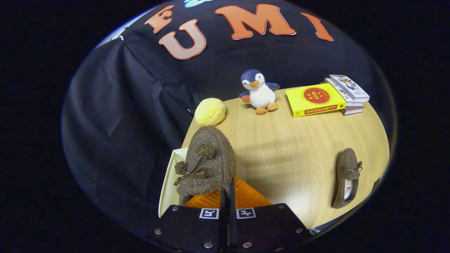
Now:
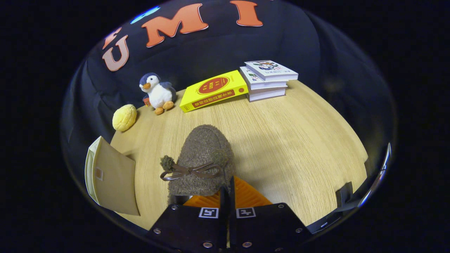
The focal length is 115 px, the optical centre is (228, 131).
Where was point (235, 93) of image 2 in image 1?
[337, 107]
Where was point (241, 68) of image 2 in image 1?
[328, 80]
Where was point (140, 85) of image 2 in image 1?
[246, 81]
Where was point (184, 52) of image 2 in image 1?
[275, 52]
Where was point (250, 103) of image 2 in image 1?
[344, 117]
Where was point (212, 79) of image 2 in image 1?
[311, 88]
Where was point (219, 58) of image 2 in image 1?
[306, 66]
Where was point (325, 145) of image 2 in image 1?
out of view
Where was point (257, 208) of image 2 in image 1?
on the gripper
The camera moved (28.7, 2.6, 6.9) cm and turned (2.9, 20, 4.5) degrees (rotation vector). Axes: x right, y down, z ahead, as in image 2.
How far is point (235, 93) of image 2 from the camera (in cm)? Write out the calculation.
Match in image 1: (337, 107)
Lens distortion: too large to triangulate
Estimated depth ≈ 38.2 cm
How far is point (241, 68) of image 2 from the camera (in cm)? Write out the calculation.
Match in image 1: (328, 80)
Lens distortion: too large to triangulate
Estimated depth ≈ 49.7 cm
